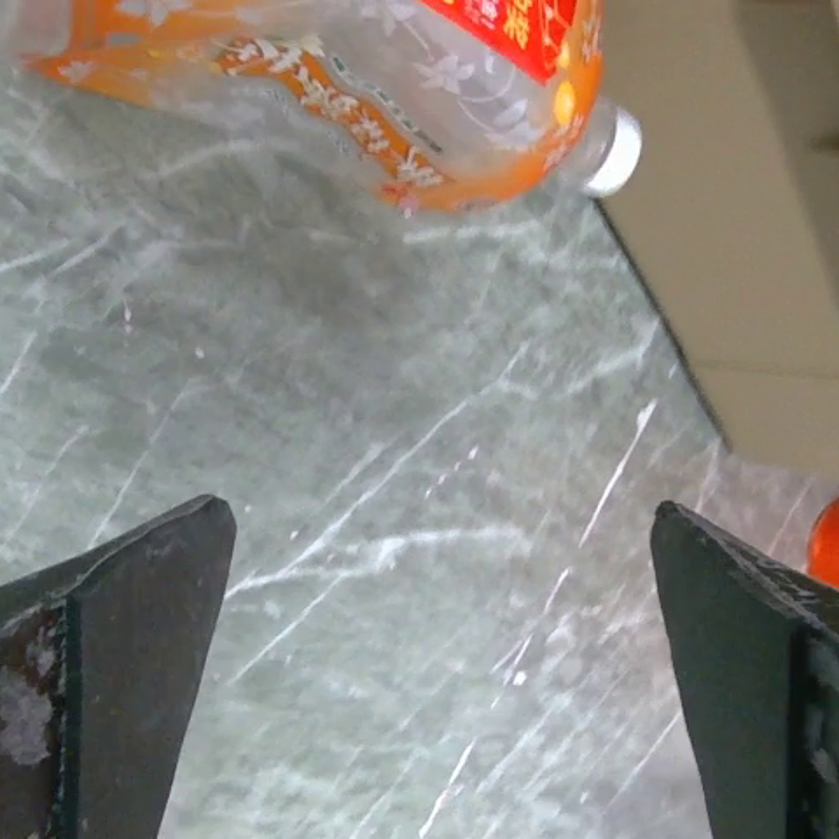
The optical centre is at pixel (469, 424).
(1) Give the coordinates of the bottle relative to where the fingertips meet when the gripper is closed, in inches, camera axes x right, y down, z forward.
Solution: (-0.1, -3.9, 1.5)
